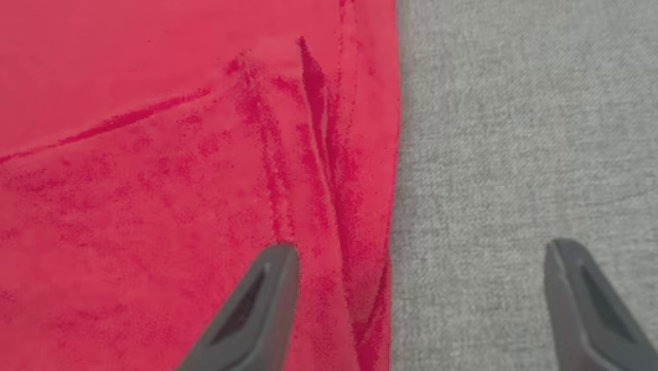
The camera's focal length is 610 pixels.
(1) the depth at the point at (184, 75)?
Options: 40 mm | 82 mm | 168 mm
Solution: 168 mm
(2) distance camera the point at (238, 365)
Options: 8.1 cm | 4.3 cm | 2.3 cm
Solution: 8.1 cm
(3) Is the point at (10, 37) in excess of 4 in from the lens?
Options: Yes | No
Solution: Yes
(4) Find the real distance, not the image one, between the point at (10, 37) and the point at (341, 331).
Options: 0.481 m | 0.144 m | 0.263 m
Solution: 0.144 m
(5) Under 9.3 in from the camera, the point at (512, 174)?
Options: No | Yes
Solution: Yes
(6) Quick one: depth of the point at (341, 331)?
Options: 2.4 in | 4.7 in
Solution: 4.7 in
